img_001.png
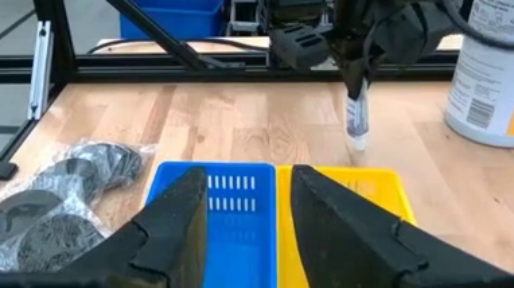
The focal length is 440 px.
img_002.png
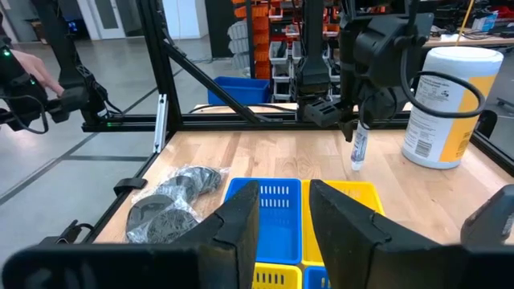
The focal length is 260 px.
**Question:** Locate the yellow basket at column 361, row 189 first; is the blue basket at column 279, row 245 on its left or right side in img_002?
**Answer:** Left.

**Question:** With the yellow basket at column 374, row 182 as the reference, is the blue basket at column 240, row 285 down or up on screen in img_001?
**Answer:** Down.

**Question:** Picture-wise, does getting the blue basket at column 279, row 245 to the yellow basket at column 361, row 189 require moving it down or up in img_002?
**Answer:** Up.

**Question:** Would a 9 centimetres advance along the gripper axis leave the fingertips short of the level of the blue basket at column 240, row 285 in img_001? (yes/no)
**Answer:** Yes.

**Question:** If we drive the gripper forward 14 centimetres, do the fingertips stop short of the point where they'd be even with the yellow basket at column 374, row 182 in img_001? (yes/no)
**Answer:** Yes.

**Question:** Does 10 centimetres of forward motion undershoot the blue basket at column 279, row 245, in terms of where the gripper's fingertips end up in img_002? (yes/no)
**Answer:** Yes.

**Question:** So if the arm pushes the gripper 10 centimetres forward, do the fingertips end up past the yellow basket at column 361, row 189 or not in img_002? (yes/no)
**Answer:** No.

